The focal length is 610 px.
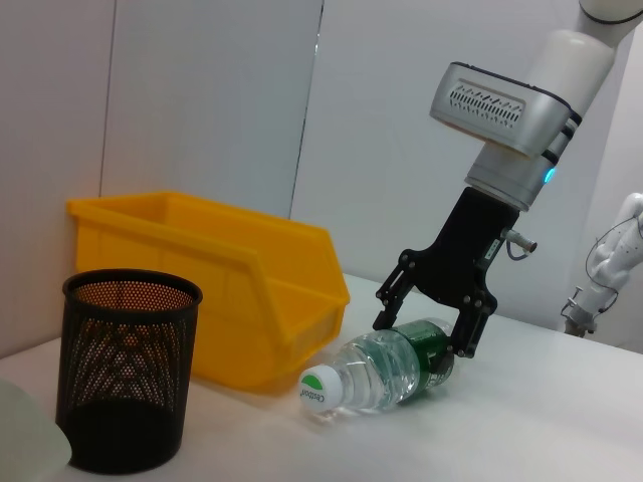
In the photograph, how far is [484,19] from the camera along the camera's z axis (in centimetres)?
78.3

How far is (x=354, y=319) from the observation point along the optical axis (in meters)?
0.71

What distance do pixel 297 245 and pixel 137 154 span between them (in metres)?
0.17

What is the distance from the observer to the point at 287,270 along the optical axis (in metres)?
0.59

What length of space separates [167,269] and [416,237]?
45.7cm

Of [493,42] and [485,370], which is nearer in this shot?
[485,370]

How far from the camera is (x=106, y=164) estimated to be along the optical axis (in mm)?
544

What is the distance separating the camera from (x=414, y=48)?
0.82 m

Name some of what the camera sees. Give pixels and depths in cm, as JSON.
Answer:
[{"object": "pen holder", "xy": [125, 371], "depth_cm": 35.7}, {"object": "bottle", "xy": [377, 371], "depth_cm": 46.3}]

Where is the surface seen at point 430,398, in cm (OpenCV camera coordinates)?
(10.2, 13.6, 54.0)

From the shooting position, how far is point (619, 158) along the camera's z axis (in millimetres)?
2305

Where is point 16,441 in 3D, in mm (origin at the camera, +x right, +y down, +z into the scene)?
(-147, 98, 306)

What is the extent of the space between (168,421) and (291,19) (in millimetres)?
567

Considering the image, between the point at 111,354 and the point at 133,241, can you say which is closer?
the point at 111,354

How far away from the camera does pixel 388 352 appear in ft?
1.56

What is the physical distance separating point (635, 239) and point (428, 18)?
1.30 m

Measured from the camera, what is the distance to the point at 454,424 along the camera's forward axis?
0.50 meters
